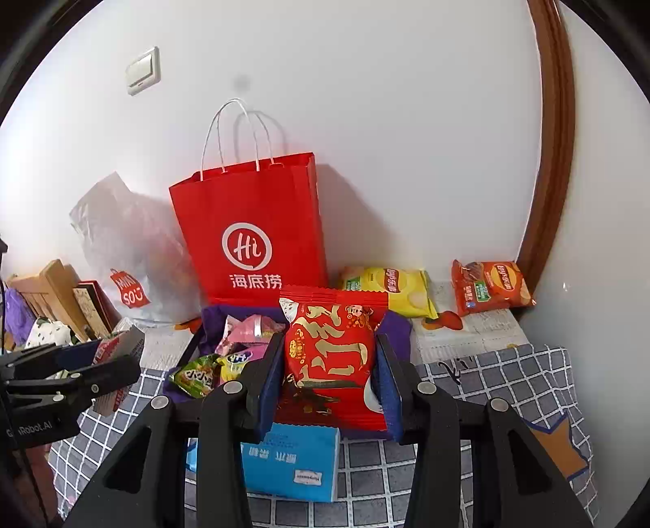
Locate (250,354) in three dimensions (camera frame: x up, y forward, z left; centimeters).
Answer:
(-10.1, 30.1, 10.2)

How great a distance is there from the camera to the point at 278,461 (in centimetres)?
19.4

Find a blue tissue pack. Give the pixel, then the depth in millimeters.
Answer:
(291, 463), 192 millimeters

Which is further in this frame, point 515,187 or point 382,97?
point 515,187

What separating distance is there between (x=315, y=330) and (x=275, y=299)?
1.069 feet

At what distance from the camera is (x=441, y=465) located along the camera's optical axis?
44 millimetres

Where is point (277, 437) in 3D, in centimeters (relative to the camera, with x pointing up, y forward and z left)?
(-16.5, 21.6, 5.4)

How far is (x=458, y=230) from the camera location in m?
0.452

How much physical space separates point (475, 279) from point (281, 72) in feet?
1.671

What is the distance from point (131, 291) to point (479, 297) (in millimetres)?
674

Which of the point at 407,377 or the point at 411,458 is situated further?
the point at 411,458

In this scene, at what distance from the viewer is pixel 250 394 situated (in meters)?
0.073

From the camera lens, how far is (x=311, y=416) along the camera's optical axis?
0.096 meters

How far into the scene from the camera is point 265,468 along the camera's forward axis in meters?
0.187

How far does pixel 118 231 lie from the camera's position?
299 mm

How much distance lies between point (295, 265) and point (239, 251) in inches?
3.67

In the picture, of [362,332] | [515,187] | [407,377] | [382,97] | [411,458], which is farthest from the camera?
[515,187]

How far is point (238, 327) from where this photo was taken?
36.1 cm
